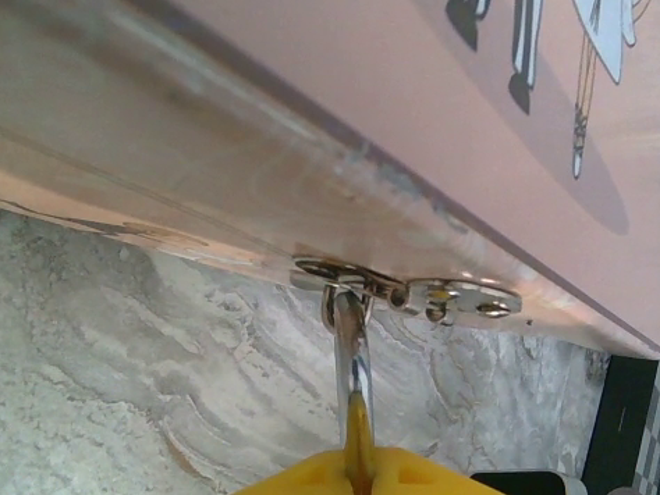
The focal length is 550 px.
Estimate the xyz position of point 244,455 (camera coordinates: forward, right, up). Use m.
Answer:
(0.164, -0.026, -0.063)

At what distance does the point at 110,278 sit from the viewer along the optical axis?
0.128m

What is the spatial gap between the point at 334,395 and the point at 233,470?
0.047 metres

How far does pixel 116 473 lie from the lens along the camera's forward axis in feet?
0.436

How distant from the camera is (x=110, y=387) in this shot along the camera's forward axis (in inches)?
5.13

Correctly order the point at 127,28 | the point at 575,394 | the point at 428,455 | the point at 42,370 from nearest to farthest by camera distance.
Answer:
the point at 127,28
the point at 42,370
the point at 428,455
the point at 575,394

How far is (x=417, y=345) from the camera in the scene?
0.766ft

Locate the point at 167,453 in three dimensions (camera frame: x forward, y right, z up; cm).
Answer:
(14.4, -4.3, -5.5)

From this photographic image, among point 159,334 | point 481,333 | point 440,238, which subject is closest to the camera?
point 440,238

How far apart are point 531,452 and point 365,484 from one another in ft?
1.093

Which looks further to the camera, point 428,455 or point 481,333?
point 481,333

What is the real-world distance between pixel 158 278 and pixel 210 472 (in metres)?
0.060

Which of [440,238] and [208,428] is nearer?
[440,238]

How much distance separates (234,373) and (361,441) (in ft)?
0.279

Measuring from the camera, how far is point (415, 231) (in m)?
0.069

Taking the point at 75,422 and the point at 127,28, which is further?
the point at 75,422

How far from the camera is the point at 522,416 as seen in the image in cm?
34.0

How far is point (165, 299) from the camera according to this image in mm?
139

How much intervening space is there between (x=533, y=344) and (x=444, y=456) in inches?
4.53

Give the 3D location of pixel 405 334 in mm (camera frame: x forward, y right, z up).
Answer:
(225, 32, -36)

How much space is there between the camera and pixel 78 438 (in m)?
0.125

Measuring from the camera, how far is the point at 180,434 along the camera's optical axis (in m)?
0.146
